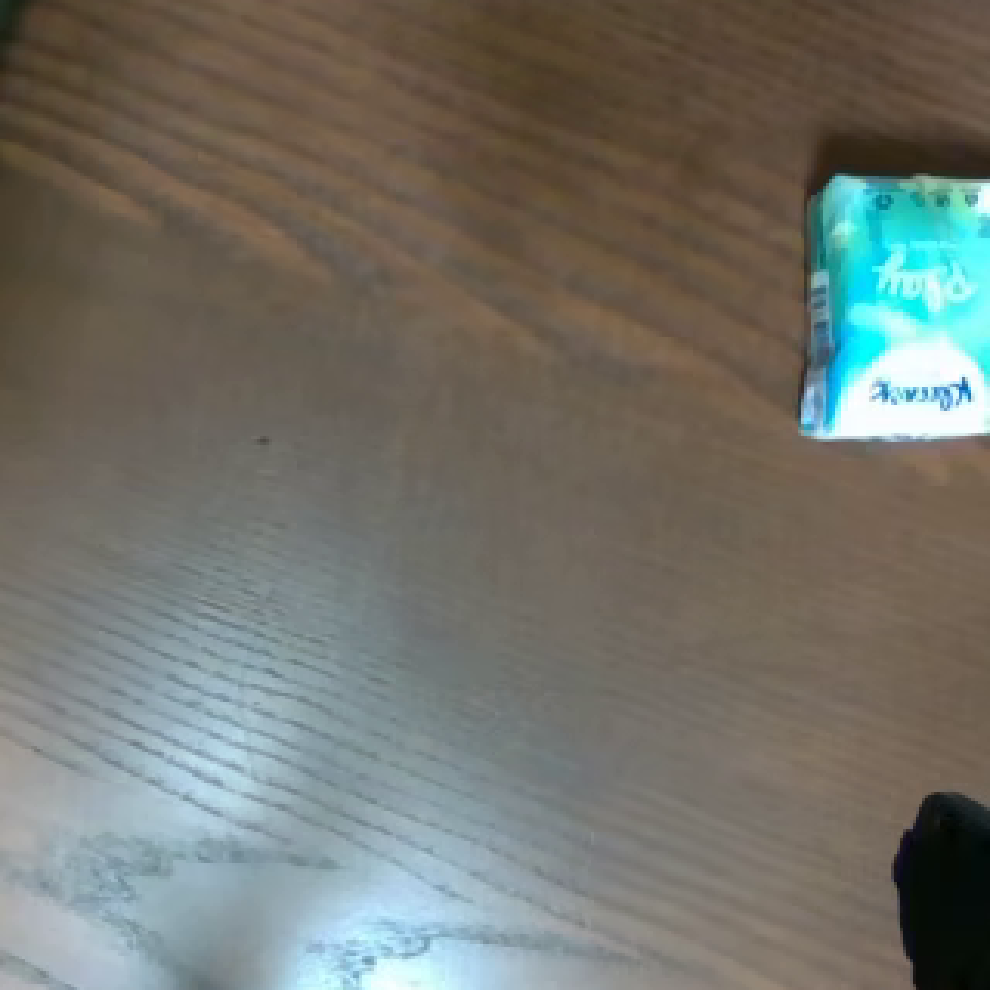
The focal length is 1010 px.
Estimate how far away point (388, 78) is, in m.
0.314
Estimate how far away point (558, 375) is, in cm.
32.0
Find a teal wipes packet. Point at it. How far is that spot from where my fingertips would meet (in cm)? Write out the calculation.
Where the fingertips would meet: at (395, 856), depth: about 9.5 cm
Teal wipes packet: at (908, 233), depth: about 28.1 cm
Forward = object depth - fingertip depth = 28.1 - 9.5 = 18.6 cm
Right of the fingertips: about 14.3 cm
Down from the fingertips: about -10.9 cm
Straight-line distance = sqrt(forward^2 + right^2 + down^2) = sqrt(18.6^2 + 14.3^2 + (-10.9)^2) = 25.9 cm
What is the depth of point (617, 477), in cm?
32.3
